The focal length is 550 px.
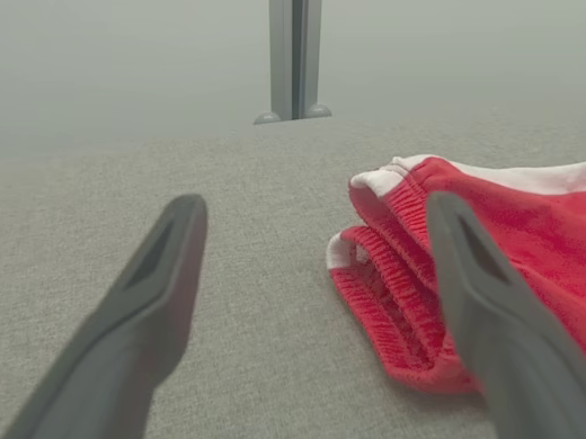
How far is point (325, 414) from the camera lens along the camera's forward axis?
0.209 meters

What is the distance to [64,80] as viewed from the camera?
0.669 metres

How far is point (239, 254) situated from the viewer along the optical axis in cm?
28.3

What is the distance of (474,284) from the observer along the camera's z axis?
81mm

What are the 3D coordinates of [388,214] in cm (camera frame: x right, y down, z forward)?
(4.1, -0.2, 23.6)

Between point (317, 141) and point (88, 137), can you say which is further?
point (88, 137)

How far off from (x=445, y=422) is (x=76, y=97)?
2.032 feet

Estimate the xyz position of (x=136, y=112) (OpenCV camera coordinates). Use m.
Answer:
(-0.199, -0.140, 0.714)

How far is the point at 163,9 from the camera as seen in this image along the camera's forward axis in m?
0.651

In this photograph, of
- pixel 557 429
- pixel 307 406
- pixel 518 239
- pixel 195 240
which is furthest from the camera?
pixel 518 239

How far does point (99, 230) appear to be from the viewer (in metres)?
0.307

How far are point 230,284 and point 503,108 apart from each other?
313mm

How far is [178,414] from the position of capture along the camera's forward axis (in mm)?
209

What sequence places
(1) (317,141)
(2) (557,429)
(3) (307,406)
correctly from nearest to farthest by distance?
(2) (557,429), (3) (307,406), (1) (317,141)

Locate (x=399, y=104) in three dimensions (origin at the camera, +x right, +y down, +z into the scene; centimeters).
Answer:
(16.2, -17.5, 81.1)

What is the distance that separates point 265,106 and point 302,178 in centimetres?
42.7

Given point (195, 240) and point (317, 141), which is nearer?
point (195, 240)

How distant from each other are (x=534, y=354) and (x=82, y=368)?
0.182 ft

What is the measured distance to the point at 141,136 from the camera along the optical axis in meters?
0.736

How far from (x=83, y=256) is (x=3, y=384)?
79mm

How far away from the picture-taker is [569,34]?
806 millimetres

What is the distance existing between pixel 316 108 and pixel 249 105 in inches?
3.88

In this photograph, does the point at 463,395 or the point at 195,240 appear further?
the point at 463,395
